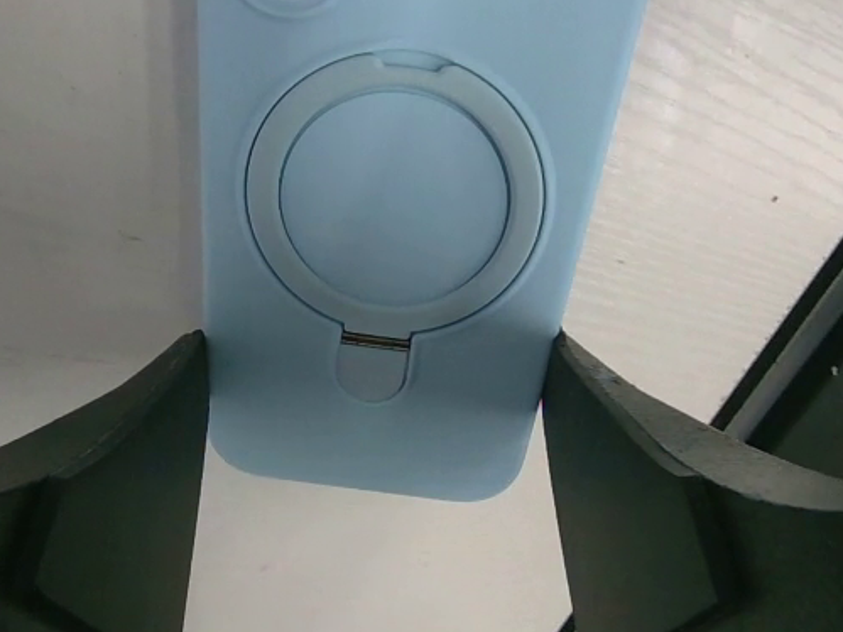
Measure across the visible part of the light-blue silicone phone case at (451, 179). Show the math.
Actual span ~ 7.7 cm
Endpoints: (203, 179), (598, 179)
Span in pixels = 598 - 203 = 395 px
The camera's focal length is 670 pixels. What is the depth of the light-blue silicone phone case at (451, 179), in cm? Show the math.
Distance = focal length * actual span / span in pixels = 670 * 7.7 / 395 = 13.1 cm
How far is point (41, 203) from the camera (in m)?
0.130
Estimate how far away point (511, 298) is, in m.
0.139
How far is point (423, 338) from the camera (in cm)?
14.3
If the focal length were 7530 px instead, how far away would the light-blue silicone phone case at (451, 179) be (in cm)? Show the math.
Distance = focal length * actual span / span in pixels = 7530 * 7.7 / 395 = 146.8 cm
